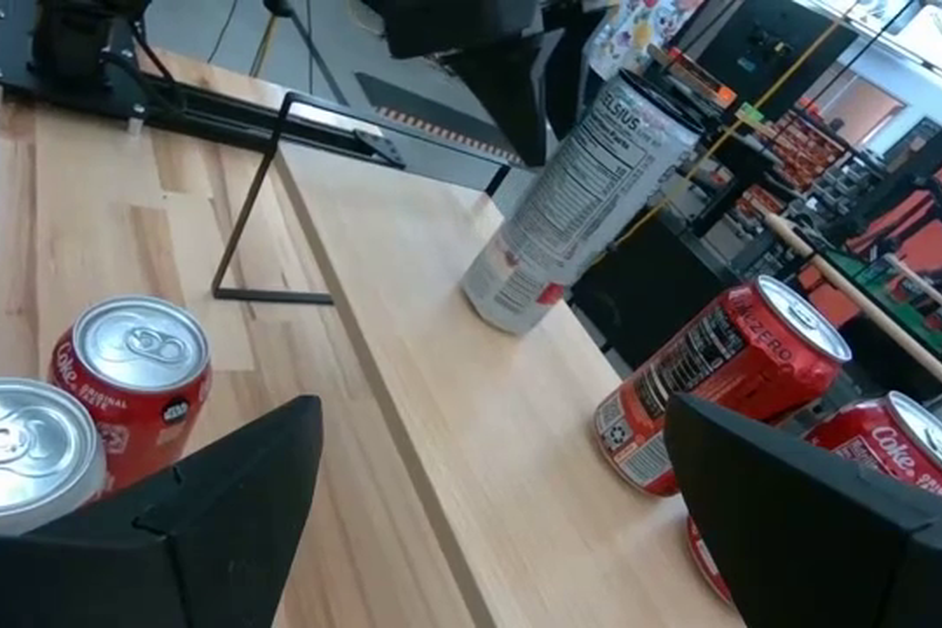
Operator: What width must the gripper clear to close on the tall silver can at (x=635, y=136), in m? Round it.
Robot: 0.05 m
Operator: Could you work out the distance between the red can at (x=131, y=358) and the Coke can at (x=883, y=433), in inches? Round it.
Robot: 13 in
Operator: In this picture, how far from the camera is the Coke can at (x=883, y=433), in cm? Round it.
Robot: 24 cm
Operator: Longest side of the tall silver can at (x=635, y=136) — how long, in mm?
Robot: 155 mm
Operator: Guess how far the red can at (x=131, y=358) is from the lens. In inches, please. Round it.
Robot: 9 in
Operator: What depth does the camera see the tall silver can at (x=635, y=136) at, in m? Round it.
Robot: 0.27 m
